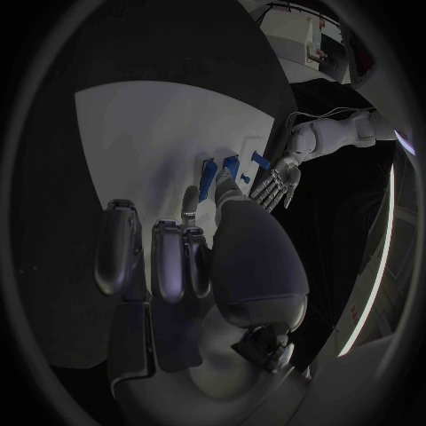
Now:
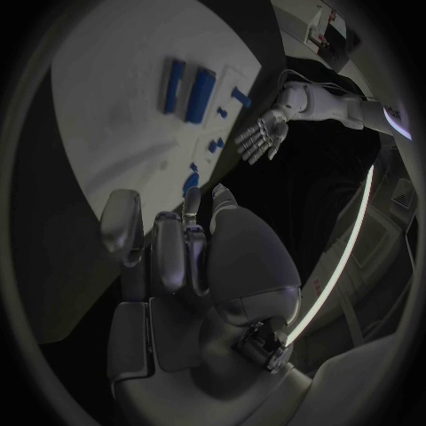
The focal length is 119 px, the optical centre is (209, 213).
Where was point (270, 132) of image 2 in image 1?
[284, 180]
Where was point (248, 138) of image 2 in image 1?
[264, 189]
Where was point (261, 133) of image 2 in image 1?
[275, 183]
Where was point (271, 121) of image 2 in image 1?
[284, 169]
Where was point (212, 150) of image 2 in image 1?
hidden
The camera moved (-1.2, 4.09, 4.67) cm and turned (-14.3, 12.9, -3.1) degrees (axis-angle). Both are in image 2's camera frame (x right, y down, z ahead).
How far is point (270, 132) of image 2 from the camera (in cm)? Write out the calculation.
In image 1: (284, 180)
Lens distortion: too large to triangulate
Estimated depth ≈ 32.2 cm
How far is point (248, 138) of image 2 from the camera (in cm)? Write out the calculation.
In image 1: (264, 189)
Lens distortion: too large to triangulate
Estimated depth ≈ 33.6 cm
